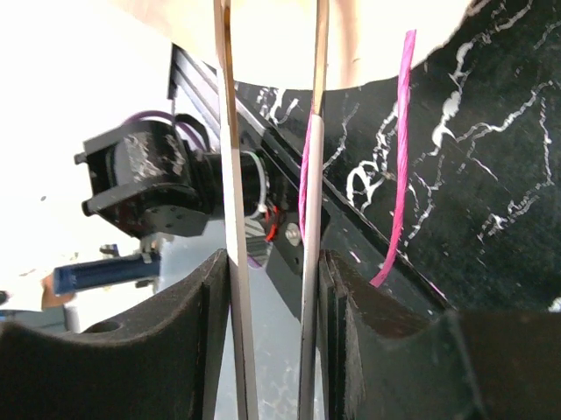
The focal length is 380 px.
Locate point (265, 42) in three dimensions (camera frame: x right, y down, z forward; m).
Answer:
(-0.007, -0.080, 0.181)

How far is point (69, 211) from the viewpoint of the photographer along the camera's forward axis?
11.29 inches

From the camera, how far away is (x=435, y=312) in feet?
0.715

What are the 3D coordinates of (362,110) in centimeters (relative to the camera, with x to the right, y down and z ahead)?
(5.4, -6.6, 25.0)

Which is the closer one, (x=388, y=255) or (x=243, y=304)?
(x=243, y=304)

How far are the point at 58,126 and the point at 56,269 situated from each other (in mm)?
298

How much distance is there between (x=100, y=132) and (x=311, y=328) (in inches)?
22.21

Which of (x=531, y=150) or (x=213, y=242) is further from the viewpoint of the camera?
(x=213, y=242)

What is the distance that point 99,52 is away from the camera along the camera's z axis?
52.3 centimetres

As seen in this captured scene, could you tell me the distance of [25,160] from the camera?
0.566 metres

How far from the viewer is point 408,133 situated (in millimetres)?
219

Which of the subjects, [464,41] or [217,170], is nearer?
[464,41]

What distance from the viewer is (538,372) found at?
0.031 m

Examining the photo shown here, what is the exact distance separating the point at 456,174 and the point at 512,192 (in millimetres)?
30

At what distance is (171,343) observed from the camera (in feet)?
0.232

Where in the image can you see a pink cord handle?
[401, 158]

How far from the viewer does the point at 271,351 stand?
15.57 inches

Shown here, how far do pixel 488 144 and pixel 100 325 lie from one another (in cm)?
17.9
